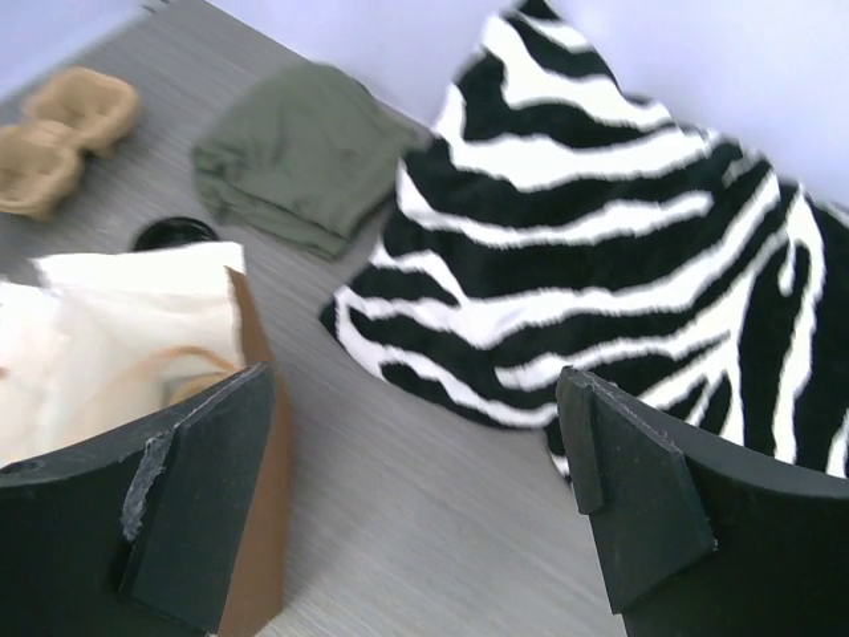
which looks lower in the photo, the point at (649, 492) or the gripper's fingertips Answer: the point at (649, 492)
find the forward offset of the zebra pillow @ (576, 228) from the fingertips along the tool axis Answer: roughly 26.0 centimeters
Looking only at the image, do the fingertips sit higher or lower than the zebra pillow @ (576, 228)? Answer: lower
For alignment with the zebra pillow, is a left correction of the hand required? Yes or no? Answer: no
